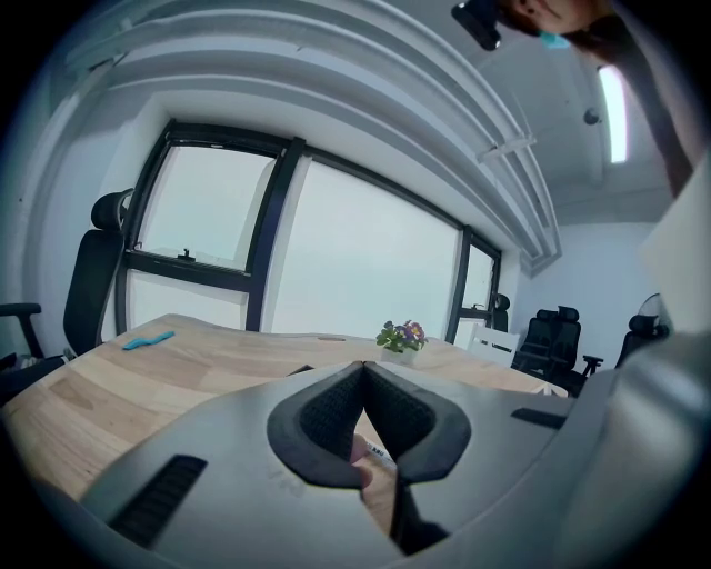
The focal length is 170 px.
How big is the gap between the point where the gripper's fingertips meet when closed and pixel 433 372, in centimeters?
51.7

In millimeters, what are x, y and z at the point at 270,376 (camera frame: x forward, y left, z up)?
(339, 209, -223)

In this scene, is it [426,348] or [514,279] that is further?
[514,279]

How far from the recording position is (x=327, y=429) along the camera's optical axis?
6.3 cm

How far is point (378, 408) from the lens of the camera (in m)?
0.081

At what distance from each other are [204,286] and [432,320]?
170.3 centimetres

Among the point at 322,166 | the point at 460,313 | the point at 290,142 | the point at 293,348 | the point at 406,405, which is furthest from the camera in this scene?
the point at 460,313

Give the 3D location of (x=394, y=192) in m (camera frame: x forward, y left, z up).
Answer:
(1.152, -0.270, 0.670)

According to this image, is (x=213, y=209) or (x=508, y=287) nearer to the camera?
(x=213, y=209)

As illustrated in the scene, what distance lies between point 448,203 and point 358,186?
2.449 ft

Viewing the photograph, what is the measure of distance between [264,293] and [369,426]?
813 mm

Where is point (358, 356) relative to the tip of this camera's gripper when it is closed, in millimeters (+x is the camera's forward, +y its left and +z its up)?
(450, 10, -208)

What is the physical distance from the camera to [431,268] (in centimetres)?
138.1

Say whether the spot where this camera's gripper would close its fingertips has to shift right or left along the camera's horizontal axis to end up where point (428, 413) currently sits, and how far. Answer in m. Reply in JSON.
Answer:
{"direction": "right", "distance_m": 0.019}

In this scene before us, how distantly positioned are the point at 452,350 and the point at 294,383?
35.48 inches

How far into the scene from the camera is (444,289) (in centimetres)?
147.4

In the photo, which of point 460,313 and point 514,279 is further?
point 514,279

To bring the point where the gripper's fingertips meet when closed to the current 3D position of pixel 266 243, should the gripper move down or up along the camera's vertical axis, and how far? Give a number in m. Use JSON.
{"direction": "up", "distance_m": 0.250}

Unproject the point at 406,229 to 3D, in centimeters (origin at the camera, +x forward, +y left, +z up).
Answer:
(123.9, -36.5, 40.9)

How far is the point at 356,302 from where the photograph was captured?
43.93 inches

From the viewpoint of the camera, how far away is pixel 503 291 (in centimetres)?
174.5

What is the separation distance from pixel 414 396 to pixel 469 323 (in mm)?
2064

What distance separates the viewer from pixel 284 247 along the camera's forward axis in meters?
0.910

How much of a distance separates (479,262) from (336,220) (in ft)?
5.452

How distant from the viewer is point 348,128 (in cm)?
68.3

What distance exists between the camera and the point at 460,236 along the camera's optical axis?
1.499m

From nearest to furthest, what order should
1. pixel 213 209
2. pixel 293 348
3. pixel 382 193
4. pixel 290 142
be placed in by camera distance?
pixel 293 348, pixel 213 209, pixel 290 142, pixel 382 193
